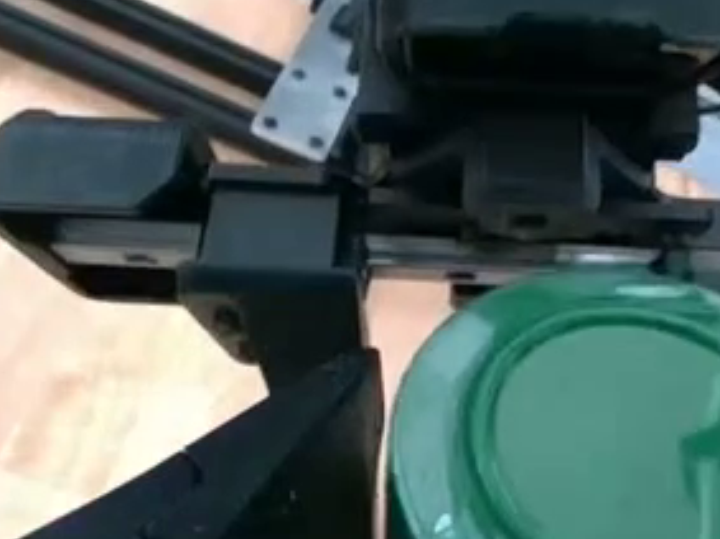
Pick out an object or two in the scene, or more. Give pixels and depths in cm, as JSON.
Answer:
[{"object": "green lid", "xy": [634, 453], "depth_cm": 6.9}]

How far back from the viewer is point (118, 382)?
43.4cm

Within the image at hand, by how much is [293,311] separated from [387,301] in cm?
36.5

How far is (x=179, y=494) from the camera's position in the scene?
0.233 feet

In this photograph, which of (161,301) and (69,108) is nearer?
(161,301)

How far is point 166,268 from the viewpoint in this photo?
0.169m

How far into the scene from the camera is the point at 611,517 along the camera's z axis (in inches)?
2.58

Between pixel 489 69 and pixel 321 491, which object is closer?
pixel 321 491

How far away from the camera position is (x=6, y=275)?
0.450 m

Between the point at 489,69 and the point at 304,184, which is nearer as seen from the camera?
the point at 489,69

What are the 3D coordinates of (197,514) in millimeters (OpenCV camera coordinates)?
(-12, 19, 67)

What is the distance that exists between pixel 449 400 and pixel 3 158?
0.100 meters

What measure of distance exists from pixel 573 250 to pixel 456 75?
50 mm

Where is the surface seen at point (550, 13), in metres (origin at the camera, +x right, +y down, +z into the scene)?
(0.022, -0.030, 0.093)

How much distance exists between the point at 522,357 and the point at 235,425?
0.029m

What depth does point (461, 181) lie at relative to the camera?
146 millimetres

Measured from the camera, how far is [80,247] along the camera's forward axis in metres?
0.158

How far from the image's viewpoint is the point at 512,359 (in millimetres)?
76
